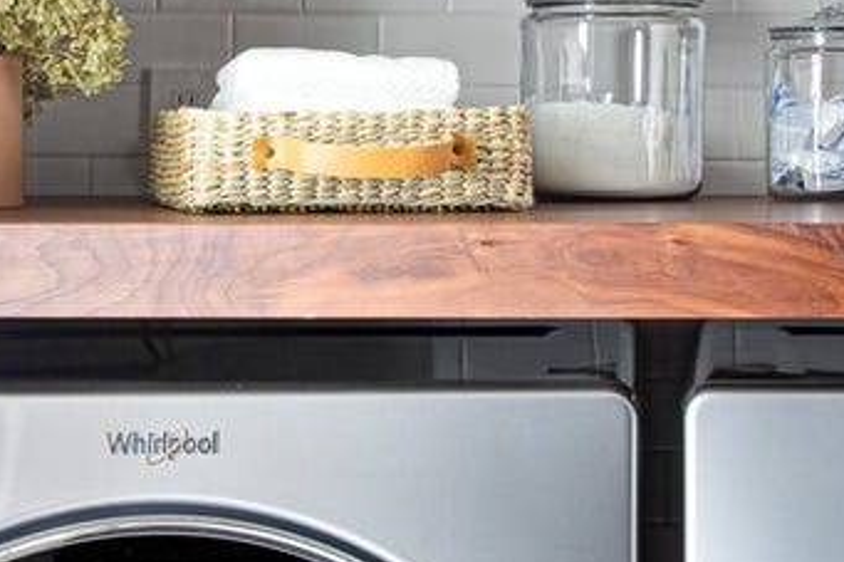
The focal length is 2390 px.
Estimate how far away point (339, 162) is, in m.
1.715
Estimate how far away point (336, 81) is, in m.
1.740
